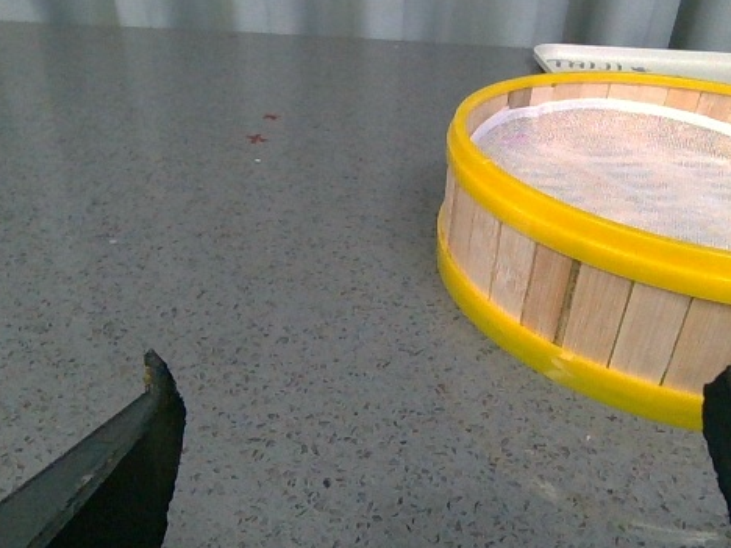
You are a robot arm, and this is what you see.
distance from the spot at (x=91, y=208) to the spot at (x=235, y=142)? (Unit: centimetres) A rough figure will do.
12 centimetres.
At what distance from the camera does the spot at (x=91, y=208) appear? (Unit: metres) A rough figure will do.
0.34 metres.
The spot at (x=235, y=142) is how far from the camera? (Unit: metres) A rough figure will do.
0.43 metres.
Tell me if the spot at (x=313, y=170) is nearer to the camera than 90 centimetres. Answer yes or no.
Yes.
